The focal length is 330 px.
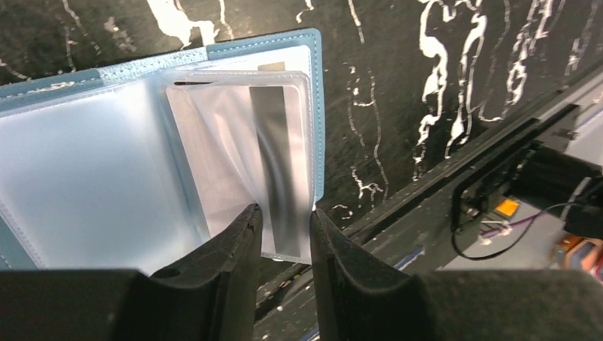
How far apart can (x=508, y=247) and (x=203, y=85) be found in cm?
51.0

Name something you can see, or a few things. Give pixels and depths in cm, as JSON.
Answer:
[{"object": "card holder", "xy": [74, 179], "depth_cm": 12.8}, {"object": "dark-striped credit card", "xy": [278, 141], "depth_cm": 12.5}]

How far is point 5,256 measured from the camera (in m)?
0.124

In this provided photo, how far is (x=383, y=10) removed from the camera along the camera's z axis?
7.10 inches

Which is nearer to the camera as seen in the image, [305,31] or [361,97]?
[305,31]

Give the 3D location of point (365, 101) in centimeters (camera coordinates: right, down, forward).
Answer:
(3.9, -4.3, 20.3)

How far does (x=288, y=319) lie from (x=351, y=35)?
22.0cm

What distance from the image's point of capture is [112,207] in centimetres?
14.0

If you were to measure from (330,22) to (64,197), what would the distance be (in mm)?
146

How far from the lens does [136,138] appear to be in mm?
135

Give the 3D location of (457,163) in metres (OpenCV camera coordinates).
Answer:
(0.141, -0.006, 0.298)

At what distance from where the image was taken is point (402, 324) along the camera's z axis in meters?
0.038

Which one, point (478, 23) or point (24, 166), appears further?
point (478, 23)

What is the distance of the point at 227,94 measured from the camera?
0.401ft

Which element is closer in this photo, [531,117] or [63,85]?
[63,85]

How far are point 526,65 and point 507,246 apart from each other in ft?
0.961

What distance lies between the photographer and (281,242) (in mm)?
149

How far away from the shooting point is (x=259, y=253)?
125 millimetres
